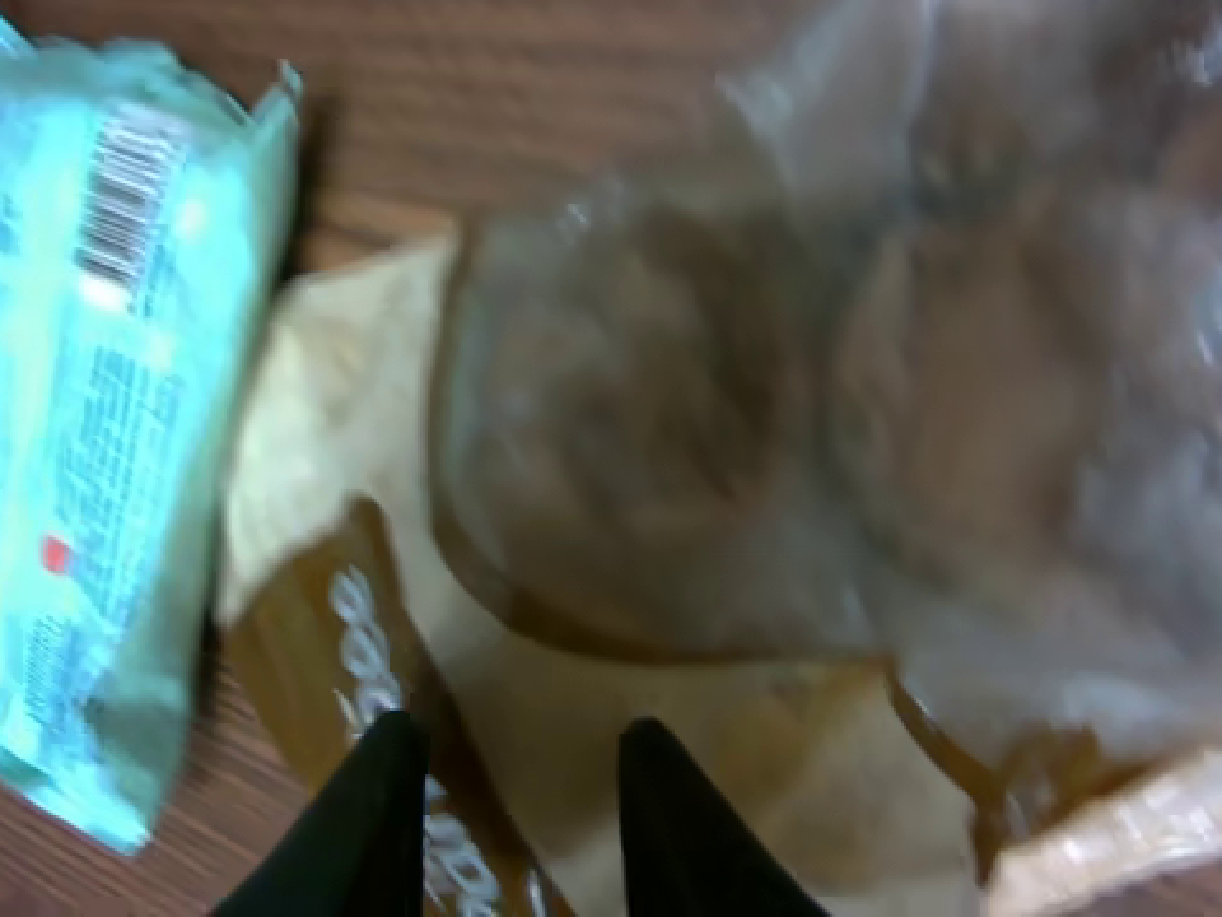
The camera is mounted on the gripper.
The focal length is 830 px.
the barcode at 141,138 overall length (cm):
2.9
